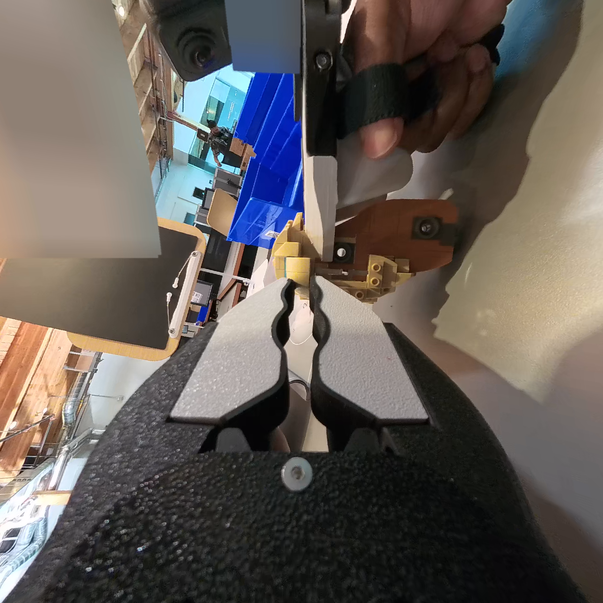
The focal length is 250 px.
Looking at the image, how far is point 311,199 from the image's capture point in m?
0.136

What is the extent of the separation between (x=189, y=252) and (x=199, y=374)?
62.1 cm

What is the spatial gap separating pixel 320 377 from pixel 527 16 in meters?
0.248

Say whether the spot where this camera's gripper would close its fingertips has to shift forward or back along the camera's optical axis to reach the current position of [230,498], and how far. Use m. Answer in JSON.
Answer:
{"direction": "back", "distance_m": 0.097}

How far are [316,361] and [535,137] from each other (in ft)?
0.544

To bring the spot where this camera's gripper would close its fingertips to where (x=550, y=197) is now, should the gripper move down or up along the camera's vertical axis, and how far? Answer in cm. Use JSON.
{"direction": "up", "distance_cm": 3.8}

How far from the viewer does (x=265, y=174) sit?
60.9 cm

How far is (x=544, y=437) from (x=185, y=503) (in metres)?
0.129

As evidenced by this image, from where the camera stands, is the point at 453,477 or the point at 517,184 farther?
the point at 517,184

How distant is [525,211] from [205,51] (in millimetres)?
203

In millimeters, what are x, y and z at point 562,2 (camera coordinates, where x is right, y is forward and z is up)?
(141, 137, 163)

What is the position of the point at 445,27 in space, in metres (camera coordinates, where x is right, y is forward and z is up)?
(0.073, 0.128, 0.139)

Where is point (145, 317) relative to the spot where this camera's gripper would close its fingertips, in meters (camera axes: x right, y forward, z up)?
(-0.361, 0.445, -0.049)

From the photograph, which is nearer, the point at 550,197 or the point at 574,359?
the point at 574,359

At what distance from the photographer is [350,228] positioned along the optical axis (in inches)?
5.86

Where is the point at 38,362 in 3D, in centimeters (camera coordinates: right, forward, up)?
(-456.5, 439.1, -106.0)

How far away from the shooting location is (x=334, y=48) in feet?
0.365

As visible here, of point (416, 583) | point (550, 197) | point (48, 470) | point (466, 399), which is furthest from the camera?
point (48, 470)

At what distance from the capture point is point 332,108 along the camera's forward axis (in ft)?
0.400

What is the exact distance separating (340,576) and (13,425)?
7.100 metres

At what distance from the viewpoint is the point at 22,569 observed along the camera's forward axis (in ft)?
14.371

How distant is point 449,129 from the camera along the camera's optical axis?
0.510ft

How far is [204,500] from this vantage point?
4.5cm

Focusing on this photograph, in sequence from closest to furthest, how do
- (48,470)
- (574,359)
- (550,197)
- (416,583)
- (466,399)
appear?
(416,583) < (466,399) < (574,359) < (550,197) < (48,470)

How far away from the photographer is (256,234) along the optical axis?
0.496m

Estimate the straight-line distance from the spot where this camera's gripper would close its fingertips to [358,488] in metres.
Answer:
0.107

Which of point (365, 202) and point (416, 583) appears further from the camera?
point (365, 202)
